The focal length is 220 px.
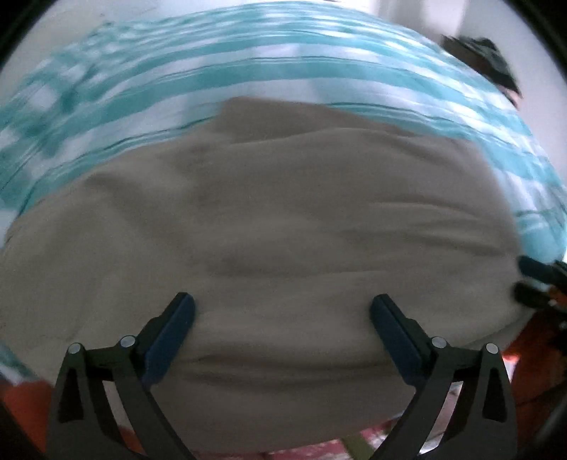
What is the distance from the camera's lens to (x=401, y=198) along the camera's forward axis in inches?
5.32

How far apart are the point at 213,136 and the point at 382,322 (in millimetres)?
193

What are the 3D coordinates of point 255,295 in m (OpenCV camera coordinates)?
(-0.014, 0.034, 0.116)

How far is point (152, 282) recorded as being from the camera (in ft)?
0.381

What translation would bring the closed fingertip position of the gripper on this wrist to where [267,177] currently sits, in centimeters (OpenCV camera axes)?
(-0.9, -7.3, 1.6)

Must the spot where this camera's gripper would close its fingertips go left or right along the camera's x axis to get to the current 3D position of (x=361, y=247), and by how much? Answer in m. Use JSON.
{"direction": "right", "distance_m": 0.049}

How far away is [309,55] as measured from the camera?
0.290 metres

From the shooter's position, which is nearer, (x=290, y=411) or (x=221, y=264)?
(x=290, y=411)

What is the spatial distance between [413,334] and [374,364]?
35mm

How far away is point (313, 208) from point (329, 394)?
10.9 centimetres

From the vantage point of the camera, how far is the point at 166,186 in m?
0.153

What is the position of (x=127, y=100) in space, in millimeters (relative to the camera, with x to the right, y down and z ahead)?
(-260, -227, 250)

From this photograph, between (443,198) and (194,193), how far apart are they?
19.2cm

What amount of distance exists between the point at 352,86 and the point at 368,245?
9.73 inches

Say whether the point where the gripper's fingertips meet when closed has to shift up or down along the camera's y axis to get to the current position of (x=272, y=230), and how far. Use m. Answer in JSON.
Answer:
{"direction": "up", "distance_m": 0.037}

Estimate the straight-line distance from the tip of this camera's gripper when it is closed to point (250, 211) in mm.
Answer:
53

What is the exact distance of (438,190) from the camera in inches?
5.44

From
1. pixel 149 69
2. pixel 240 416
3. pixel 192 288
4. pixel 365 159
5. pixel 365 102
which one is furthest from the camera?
pixel 149 69

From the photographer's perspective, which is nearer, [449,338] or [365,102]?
[449,338]

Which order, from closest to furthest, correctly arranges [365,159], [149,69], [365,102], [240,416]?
[240,416]
[365,159]
[365,102]
[149,69]

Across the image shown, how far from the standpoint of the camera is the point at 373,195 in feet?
0.449

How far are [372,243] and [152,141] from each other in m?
0.241

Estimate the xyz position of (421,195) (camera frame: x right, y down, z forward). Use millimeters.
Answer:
(104, -29, 136)

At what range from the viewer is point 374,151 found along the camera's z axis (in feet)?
0.486

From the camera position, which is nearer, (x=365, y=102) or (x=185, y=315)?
(x=185, y=315)

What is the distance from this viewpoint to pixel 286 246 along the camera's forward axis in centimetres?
12.8

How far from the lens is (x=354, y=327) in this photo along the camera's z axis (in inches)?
3.94
